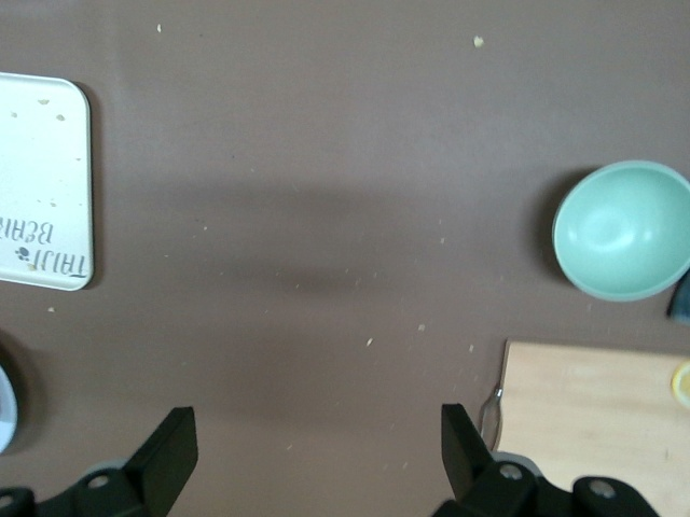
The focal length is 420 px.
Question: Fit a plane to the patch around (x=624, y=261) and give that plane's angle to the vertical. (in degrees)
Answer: about 53°

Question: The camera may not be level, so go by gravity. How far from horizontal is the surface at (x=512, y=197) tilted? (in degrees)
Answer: about 0°

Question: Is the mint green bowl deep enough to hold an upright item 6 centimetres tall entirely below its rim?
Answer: no

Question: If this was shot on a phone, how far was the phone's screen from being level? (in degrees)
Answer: about 14°

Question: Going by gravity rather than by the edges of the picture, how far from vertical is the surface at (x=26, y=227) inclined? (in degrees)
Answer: about 90°

